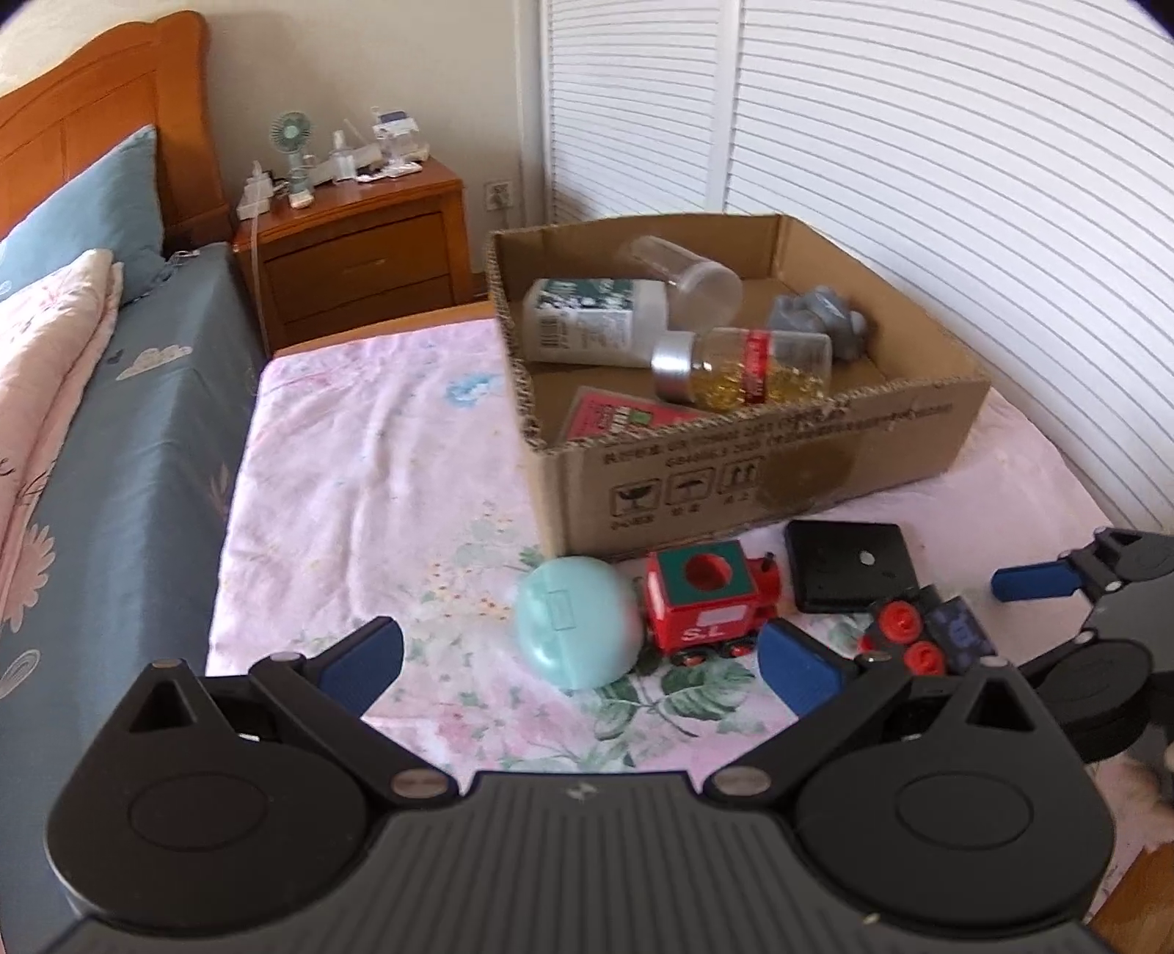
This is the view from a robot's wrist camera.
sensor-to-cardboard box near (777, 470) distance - 23 cm.
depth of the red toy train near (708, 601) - 18 cm.
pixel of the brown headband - Brown headband not found.
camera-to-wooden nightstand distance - 91 cm.
